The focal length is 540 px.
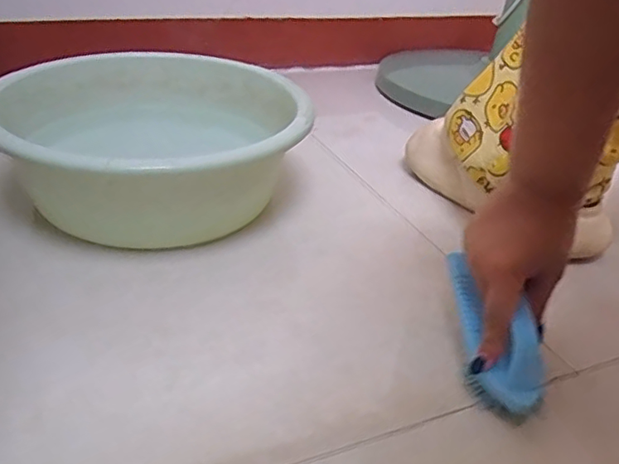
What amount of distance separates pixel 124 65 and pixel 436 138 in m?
0.406

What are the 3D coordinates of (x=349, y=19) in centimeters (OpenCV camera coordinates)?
(7.7, -41.7, 106.3)

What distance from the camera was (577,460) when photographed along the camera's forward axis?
381 mm

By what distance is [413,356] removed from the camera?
0.441 m

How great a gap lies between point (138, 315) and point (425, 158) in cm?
40.9

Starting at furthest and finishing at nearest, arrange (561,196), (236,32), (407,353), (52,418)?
(236,32)
(407,353)
(561,196)
(52,418)

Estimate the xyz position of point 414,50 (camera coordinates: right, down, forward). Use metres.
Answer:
(0.216, -0.375, 1.130)

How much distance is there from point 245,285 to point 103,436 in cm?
19.0

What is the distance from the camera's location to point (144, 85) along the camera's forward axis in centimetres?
68.9

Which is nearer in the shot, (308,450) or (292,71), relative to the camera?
(308,450)

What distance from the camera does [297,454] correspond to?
13.88 inches

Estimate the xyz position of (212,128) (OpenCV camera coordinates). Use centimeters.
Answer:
(-12.3, -13.1, 67.3)

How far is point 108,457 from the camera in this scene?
0.330 meters

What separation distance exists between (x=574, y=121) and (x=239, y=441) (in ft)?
1.005

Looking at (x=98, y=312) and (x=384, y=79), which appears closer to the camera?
(x=98, y=312)

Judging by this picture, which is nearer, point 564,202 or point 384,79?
point 564,202

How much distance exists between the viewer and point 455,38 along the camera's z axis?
116.6 centimetres

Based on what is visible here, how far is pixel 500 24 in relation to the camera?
957 mm

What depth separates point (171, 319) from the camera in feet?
1.460

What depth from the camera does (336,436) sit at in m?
0.368

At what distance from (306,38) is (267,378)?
2.602ft

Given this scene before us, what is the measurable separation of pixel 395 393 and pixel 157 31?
75.6cm

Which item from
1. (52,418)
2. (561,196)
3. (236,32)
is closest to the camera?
(52,418)
